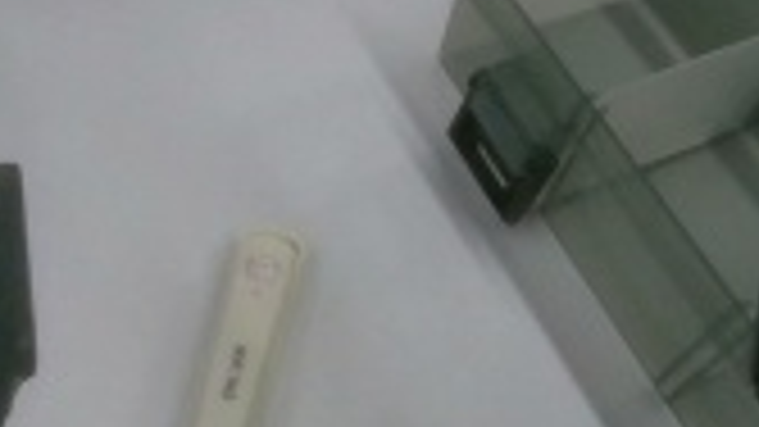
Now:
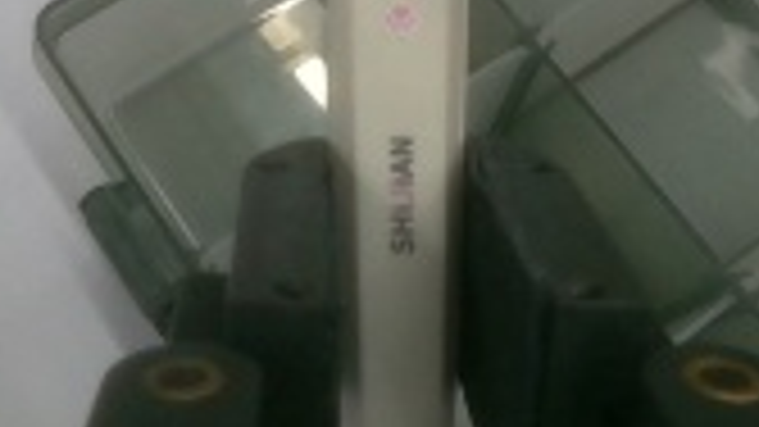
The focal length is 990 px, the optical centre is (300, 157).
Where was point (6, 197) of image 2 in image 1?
[361, 99]
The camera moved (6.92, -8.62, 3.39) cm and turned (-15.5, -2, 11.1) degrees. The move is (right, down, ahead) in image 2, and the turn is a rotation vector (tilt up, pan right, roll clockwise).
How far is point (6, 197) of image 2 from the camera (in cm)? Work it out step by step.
Same point in image 1: (361, 99)
Lens distortion: small
Corrected for the turn = (361, 99) rotated by (15.5, 2, -11.1) degrees = (360, -195)
Shift in y = -195 − 197 = -392 px
Pixels from centre = -195 − 157 = -352 px
Depth = (focal length × move down − pixels from centre × move ahead) / shift = (990 × (-8.62) − (-352) × 3.39) / (-392) = (-8533.8 − (-1193.28)) / (-392) = -7340.52 / (-392) = 18.7 cm
